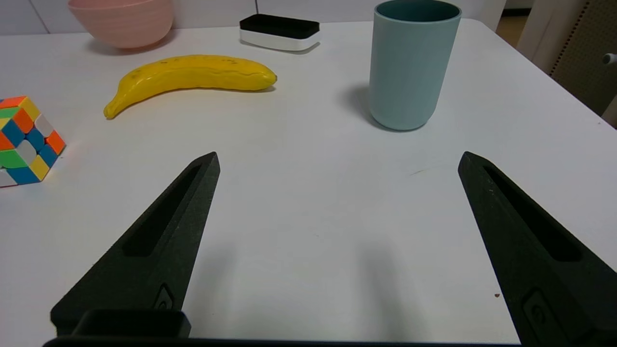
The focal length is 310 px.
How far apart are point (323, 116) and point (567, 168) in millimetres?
229

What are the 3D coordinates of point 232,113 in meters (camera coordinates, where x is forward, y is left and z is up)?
(0.355, 0.090, 0.070)

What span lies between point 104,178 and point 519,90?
1.501 feet

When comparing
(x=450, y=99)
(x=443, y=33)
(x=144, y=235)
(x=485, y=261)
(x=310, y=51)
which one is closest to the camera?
(x=144, y=235)

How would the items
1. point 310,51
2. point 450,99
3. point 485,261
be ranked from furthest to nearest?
1. point 310,51
2. point 450,99
3. point 485,261

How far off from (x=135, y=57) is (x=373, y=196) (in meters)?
0.456

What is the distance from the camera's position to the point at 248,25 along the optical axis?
0.492 meters

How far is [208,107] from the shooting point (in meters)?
0.366

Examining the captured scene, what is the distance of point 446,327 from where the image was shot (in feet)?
0.580

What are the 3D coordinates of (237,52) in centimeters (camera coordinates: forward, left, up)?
(49.0, 11.5, 19.3)

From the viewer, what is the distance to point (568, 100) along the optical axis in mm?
351

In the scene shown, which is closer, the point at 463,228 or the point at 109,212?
the point at 463,228

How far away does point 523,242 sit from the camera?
7.8cm

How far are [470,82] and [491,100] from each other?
4.5cm

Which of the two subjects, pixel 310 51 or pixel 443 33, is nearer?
pixel 443 33

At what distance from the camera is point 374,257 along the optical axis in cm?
21.2

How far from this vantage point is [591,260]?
71 mm

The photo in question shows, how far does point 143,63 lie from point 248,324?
44.8 cm

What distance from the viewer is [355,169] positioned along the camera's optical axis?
0.278m

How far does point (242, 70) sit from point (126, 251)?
332 millimetres

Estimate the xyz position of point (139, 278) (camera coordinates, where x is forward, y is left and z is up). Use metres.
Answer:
(0.067, 0.037, -0.022)

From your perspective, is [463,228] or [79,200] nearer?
[463,228]

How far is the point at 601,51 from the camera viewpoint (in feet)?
3.366
